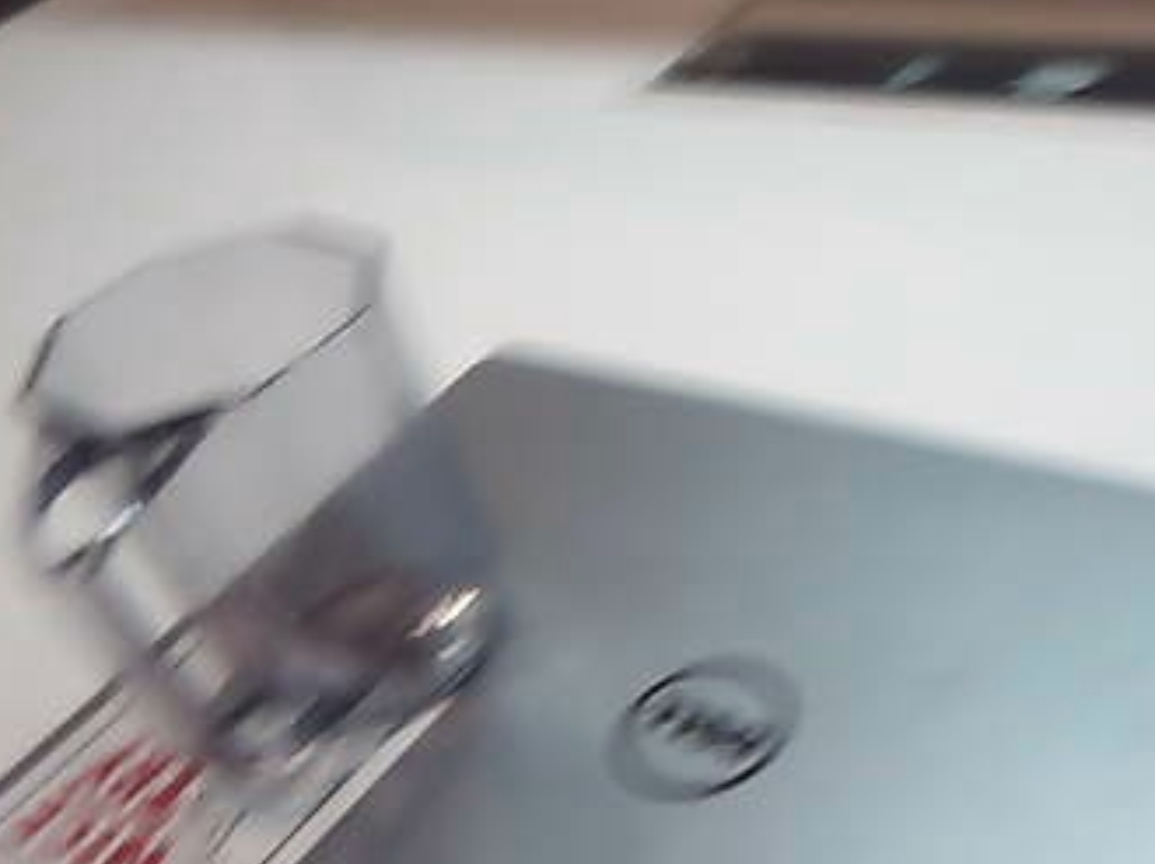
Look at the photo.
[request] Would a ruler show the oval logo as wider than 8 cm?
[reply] No
